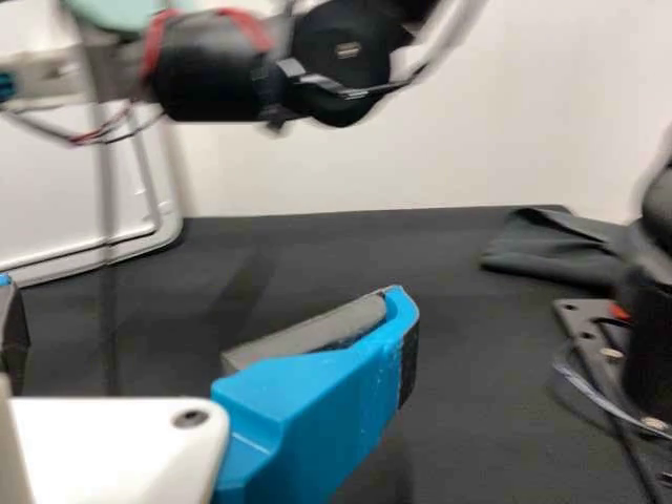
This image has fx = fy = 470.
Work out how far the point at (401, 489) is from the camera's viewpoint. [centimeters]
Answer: 26.9cm
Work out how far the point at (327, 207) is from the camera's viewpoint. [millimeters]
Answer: 733mm
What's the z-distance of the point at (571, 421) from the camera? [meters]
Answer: 0.305m
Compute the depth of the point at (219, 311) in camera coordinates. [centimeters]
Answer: 47.8cm
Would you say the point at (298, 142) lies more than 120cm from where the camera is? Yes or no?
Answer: No
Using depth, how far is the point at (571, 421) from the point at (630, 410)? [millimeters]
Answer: 35mm
